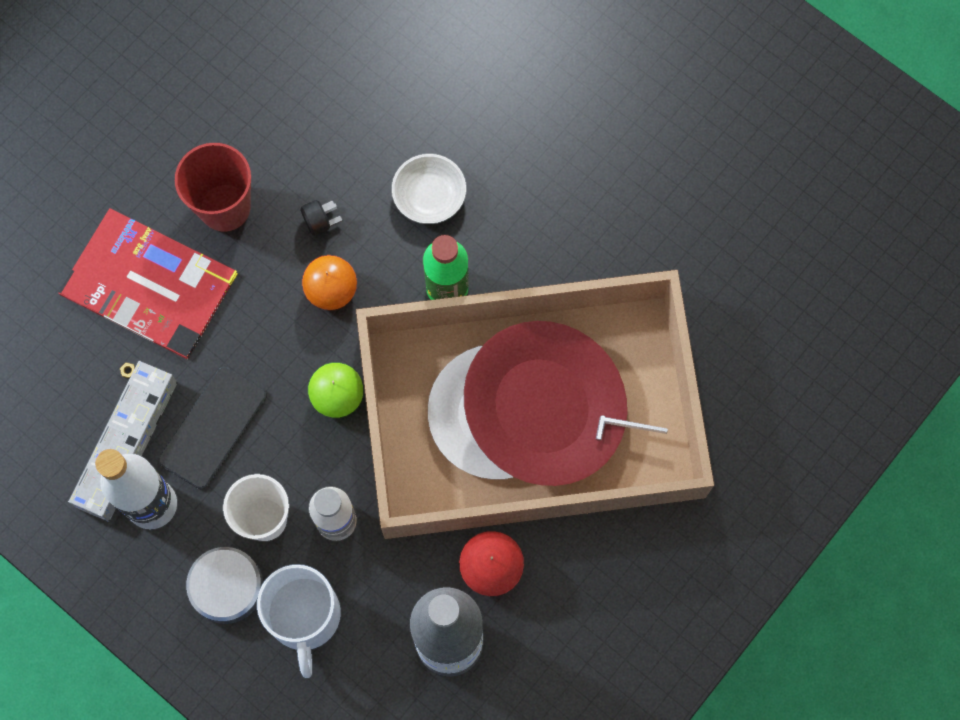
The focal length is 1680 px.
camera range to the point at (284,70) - 2.13 m.
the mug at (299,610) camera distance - 1.94 m.
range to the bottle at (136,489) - 1.82 m.
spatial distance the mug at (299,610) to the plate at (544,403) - 0.37 m.
